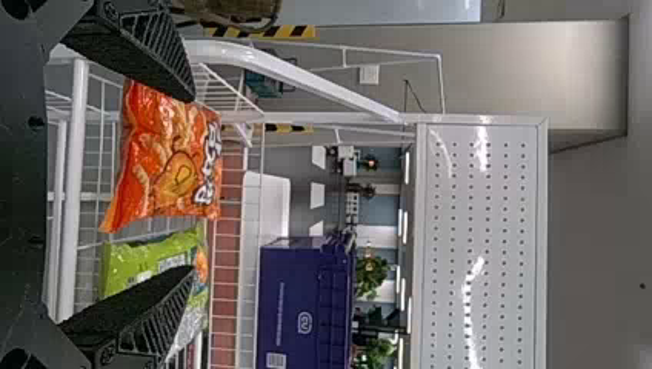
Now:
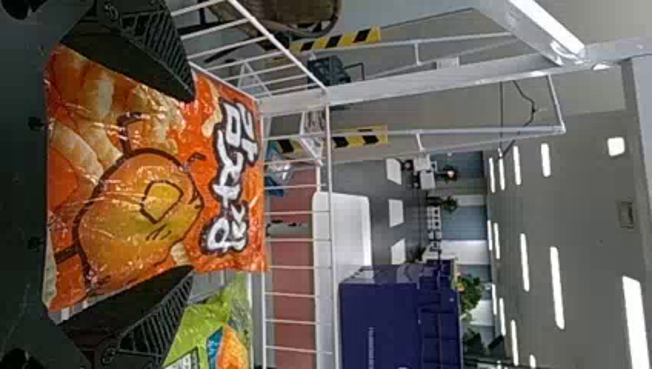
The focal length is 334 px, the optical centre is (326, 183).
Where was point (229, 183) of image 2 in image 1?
[208, 167]
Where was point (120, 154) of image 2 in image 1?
[172, 153]
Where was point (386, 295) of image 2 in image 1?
[296, 257]
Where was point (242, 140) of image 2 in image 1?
[215, 143]
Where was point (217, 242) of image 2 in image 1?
[199, 198]
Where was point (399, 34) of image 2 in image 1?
[331, 36]
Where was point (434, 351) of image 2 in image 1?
[328, 299]
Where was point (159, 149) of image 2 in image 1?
[183, 150]
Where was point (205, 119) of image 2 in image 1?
[201, 134]
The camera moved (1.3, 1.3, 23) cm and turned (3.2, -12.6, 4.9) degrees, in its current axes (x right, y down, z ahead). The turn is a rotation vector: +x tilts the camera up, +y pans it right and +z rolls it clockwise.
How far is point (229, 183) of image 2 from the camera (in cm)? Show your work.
Match in image 1: (208, 167)
Lens distortion: small
Without the rotation = (208, 167) rotated by (-3.2, 12.6, -4.9) degrees = (286, 193)
Parallax in x = 286 - 229 = 57 px
Pixels from centre = 286 - 326 = -40 px
Depth = (focal length * move right - pixels from centre * move ahead) / parallax = (334 * 1.3 - (-40) * 23) / 57 = (434.2 - (-920)) / 57 = 1354.2 / 57 = 23.8 cm
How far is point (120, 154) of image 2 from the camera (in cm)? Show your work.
Match in image 1: (172, 153)
Lens distortion: small
Without the rotation = (172, 153) rotated by (-3.2, 12.6, -4.9) degrees = (253, 183)
Parallax in x = 253 - 120 = 133 px
Pixels from centre = 253 - 326 = -73 px
Depth = (focal length * move right - pixels from centre * move ahead) / parallax = (334 * 1.3 - (-73) * 23) / 133 = (434.2 - (-1679)) / 133 = 2113.2 / 133 = 15.9 cm
